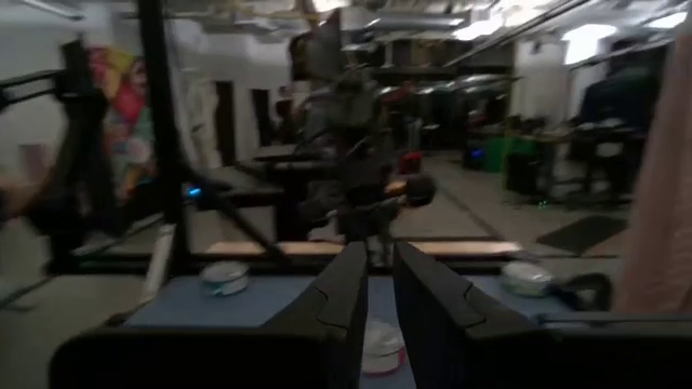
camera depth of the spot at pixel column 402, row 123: 5.59 metres
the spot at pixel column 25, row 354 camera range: 0.49 metres
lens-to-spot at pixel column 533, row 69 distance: 5.00 metres
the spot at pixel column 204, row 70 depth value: 4.94 metres
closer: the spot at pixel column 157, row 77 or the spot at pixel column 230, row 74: the spot at pixel column 157, row 77
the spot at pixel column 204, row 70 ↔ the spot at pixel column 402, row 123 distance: 3.01 metres
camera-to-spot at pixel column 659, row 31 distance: 4.40 metres
